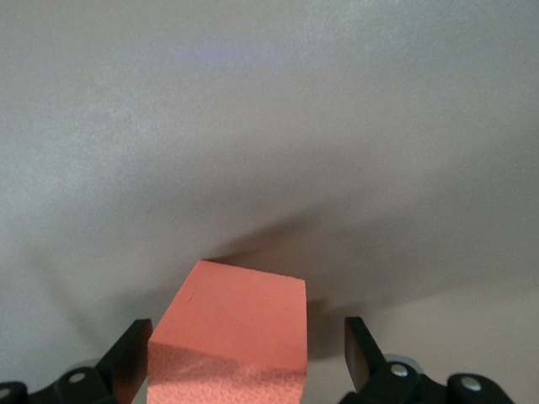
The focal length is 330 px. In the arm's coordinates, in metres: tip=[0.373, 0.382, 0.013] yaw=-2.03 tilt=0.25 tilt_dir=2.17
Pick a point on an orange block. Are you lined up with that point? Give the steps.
Orange block: at (227, 344)
Spot straight below the gripper: (255, 301)
Gap right in the picture ≈ -0.001 m
Gap up in the picture ≈ 0.022 m, after correcting for the viewing angle (in raw pixels, the point is below the landing spot)
Picture right, in the arm's axes = (cos(yaw), sin(yaw)) = (cos(-2.03), sin(-2.03)) = (-0.443, -0.896)
Picture up, in the arm's axes = (-sin(yaw), cos(yaw)) = (0.896, -0.443)
Move = gap right × picture right + gap up × picture up = -0.001 × (-0.443, -0.896) + 0.022 × (0.896, -0.443) = (0.020, -0.009) m
Goal = tip + move = (0.373, 0.382) + (0.020, -0.009) = (0.393, 0.373) m
Distance to move = √(0.020² + (-0.009)²) = 0.022 m
Lined up (within 0.02 m)? 0.022 ≥ 0.02, so no
